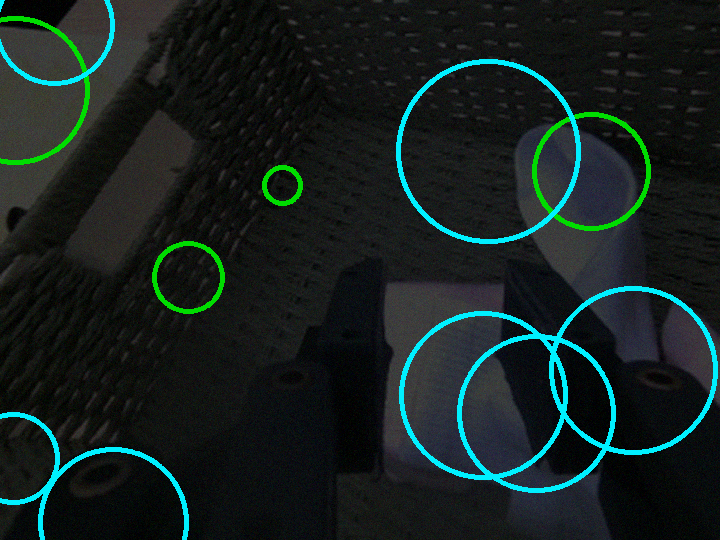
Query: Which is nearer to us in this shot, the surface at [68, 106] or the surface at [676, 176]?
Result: Pretty sure it's the surface at [676, 176].
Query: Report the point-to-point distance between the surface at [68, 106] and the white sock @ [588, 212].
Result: Roughly 375 mm in a straight line.
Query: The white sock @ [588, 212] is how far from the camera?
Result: About 218 mm.
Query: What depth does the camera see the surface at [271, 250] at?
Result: Approximately 299 mm.
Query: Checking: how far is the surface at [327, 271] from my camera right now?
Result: It's 277 mm away.
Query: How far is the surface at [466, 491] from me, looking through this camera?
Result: The depth is 203 mm.
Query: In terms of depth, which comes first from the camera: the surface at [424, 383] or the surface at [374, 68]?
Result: The surface at [424, 383], I think.
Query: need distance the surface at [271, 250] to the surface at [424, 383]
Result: Roughly 138 mm.
